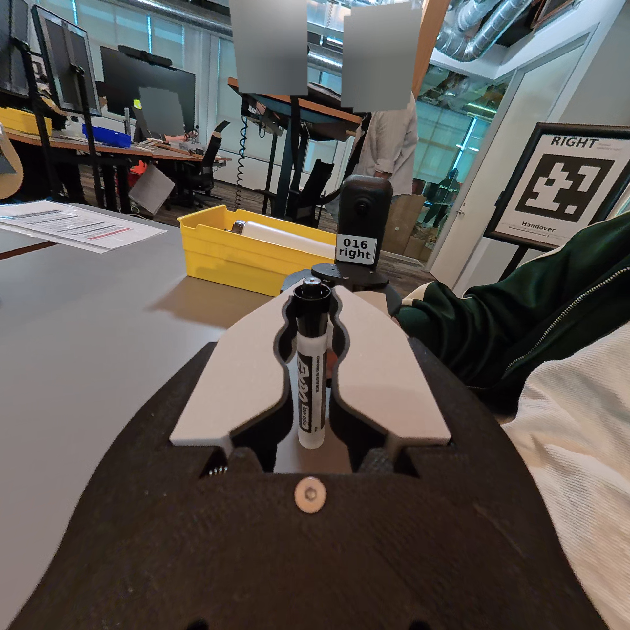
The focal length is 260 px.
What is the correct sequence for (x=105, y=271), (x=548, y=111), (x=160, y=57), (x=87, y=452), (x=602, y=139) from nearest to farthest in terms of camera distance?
(x=87, y=452)
(x=105, y=271)
(x=602, y=139)
(x=548, y=111)
(x=160, y=57)

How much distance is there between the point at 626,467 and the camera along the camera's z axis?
21.7 cm

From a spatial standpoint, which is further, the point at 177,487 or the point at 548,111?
the point at 548,111

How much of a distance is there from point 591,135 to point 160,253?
3.539 ft

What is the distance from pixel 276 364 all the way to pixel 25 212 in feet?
2.62

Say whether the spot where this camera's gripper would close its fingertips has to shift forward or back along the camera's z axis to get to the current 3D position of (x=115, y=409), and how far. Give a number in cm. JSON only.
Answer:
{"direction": "forward", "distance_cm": 9.2}

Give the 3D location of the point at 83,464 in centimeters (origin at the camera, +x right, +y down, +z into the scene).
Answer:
(-16.9, 11.0, 19.3)

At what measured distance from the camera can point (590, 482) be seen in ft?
0.71

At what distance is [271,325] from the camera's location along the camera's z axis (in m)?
0.10

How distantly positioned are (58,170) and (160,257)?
2.68 meters

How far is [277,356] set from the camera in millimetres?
88

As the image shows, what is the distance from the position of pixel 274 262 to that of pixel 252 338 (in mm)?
376

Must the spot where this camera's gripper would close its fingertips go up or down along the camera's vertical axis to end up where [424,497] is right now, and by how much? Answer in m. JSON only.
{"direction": "down", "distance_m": 0.044}

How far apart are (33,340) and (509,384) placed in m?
0.55

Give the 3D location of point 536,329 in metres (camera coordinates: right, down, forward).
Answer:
(0.271, 0.018, 0.323)

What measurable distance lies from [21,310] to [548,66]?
4278 mm

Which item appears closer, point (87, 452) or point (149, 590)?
point (149, 590)

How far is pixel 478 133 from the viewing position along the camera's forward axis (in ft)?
14.25

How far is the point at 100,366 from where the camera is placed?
10.69 inches

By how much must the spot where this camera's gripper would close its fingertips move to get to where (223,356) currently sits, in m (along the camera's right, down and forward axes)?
(-0.029, 0.023, -0.056)

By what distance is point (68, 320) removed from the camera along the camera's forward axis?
0.32m

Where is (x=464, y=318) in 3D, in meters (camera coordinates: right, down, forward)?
(0.206, 0.005, 0.365)

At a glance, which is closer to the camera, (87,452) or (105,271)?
(87,452)

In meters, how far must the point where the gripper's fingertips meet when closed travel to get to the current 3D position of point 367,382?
0.07

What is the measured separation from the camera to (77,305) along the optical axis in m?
0.34

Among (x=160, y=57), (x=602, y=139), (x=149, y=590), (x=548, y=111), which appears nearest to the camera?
(x=149, y=590)

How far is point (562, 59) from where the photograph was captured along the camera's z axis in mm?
2458
